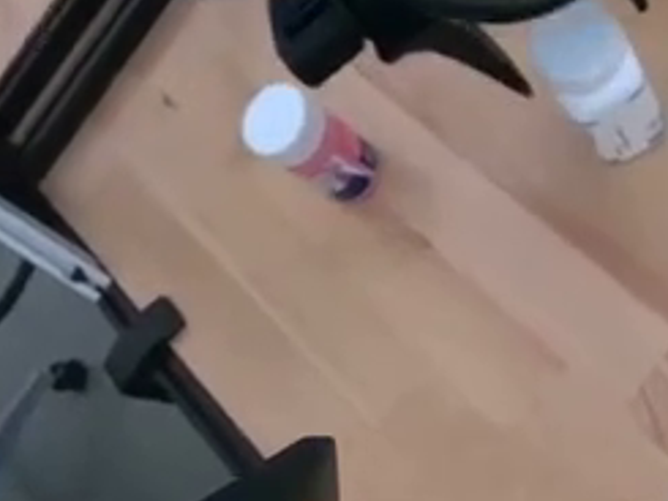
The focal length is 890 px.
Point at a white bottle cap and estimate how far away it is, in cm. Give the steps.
Location: (287, 118)
Opposite edges: (244, 125), (323, 125)
Size in pixels = 323 − 244 = 79 px
True size ≈ 4.0 cm
Depth = focal length × true size ÷ size in pixels = 890 × 4.0 ÷ 79 = 45.1 cm
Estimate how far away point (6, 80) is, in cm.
61.8
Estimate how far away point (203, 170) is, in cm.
55.1
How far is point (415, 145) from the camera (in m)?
0.490
